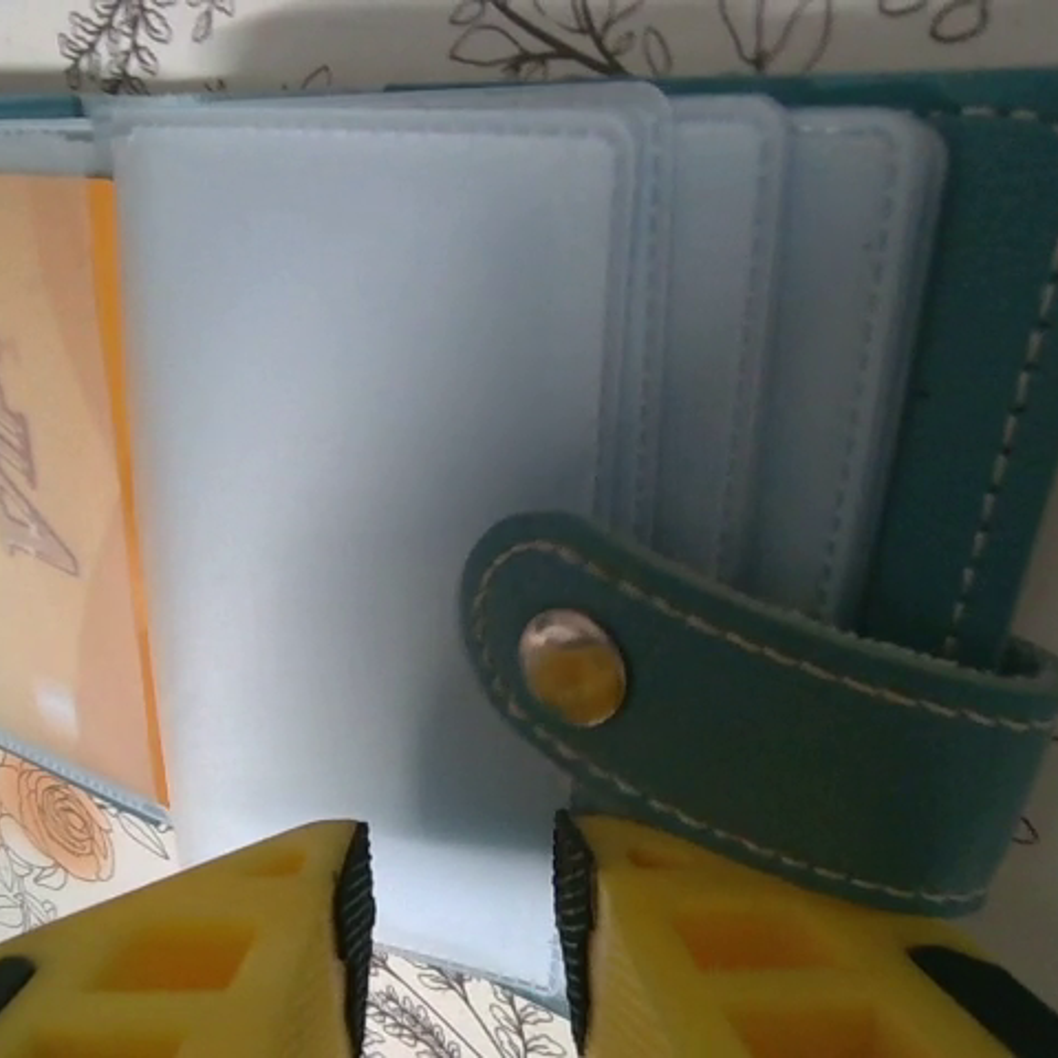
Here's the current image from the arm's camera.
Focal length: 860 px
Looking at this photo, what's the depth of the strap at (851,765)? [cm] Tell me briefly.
In this image, the depth of the strap at (851,765) is roughly 6.3 cm.
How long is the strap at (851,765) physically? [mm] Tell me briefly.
The estimated length of the strap at (851,765) is 45 mm.
